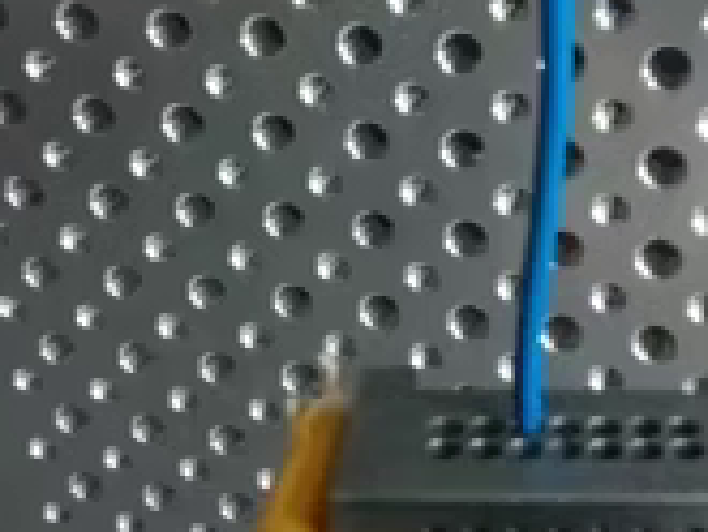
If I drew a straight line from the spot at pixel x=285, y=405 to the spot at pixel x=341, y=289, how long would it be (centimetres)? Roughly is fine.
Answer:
Approximately 4 centimetres.
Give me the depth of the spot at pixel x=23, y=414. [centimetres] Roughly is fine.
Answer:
33 centimetres, roughly.
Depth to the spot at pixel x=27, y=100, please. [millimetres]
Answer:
It's about 287 millimetres away.
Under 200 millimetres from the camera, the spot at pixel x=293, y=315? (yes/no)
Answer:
no
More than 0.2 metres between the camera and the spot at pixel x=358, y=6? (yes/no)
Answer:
yes
